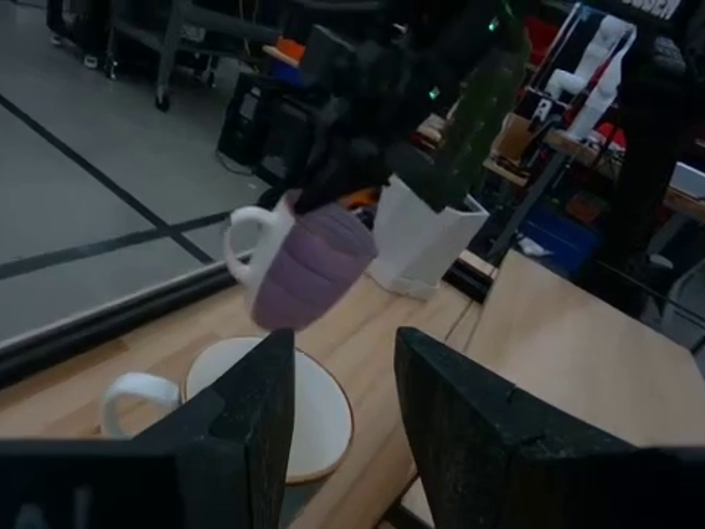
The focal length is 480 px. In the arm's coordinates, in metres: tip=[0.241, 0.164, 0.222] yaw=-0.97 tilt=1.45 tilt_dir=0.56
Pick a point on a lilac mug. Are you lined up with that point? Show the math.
Lilac mug: at (315, 252)
Spot straight below the gripper: below the image
Gap right in the image ≈ 0.020 m
Gap up in the image ≈ 0.212 m
Image right, in the arm's axes = (cos(yaw), sin(yaw)) = (cos(-0.97), sin(-0.97)) = (0.565, -0.825)
Image up, in the arm's axes = (-sin(yaw), cos(yaw)) = (0.825, 0.565)
Move = gap right × image right + gap up × image up = 0.020 × (0.565, -0.825) + 0.212 × (0.825, 0.565) = (0.186, 0.103) m
Target = tip + move = (0.241, 0.164) + (0.186, 0.103) = (0.427, 0.267) m
Length of the move = √(0.186² + 0.103²) = 0.213 m
Lined up (within 0.02 m)? 0.213 ≥ 0.02, so no
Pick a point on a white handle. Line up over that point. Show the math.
White handle: at (135, 384)
Spot straight below the gripper: below the image
Gap right in the image ≈ -0.059 m
Gap up in the image ≈ 0.103 m
Image right, in the arm's axes = (cos(yaw), sin(yaw)) = (cos(-0.97), sin(-0.97)) = (0.565, -0.825)
Image up, in the arm's axes = (-sin(yaw), cos(yaw)) = (0.825, 0.565)
Move = gap right × image right + gap up × image up = -0.059 × (0.565, -0.825) + 0.103 × (0.825, 0.565) = (0.052, 0.107) m
Target = tip + move = (0.241, 0.164) + (0.052, 0.107) = (0.293, 0.271) m
Length of the move = √(0.052² + 0.107²) = 0.119 m
Already lined up (within 0.02 m)? 0.119 ≥ 0.02, so no
